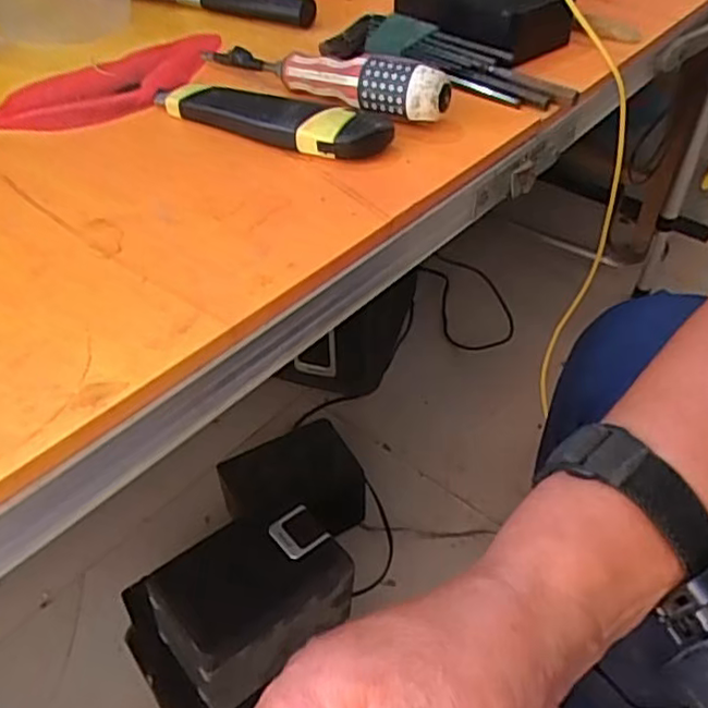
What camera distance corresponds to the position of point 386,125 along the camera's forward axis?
387 millimetres

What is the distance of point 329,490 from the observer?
0.822 metres

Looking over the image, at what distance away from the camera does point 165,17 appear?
0.556m

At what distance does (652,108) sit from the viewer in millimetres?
795

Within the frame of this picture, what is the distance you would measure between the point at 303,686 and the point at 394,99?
0.311 meters

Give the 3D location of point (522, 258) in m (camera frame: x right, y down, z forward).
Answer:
(0.251, -0.142, 1.044)

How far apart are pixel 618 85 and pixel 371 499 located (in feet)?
1.698

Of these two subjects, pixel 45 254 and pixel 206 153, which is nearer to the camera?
pixel 45 254

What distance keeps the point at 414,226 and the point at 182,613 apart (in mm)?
347

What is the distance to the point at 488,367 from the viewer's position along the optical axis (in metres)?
1.014

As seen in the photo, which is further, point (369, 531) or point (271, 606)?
point (369, 531)

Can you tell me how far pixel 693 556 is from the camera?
248 millimetres

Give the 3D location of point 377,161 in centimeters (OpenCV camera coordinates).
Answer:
(1.3, -10.8, 39.4)

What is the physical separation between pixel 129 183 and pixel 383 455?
581 millimetres

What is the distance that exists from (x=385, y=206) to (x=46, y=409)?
0.191 meters

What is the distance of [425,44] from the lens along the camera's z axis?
0.482 meters

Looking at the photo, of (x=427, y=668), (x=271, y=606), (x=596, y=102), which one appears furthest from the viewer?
(x=271, y=606)

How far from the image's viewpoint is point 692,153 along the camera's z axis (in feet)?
2.975

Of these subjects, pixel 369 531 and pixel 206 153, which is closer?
pixel 206 153

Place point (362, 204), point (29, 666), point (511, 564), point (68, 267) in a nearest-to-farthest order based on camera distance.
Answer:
point (511, 564) < point (68, 267) < point (362, 204) < point (29, 666)

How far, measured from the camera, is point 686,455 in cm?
25.6

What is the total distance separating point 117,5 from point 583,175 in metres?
0.844

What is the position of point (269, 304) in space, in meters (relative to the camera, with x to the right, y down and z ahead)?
(-0.037, -0.022, 0.307)
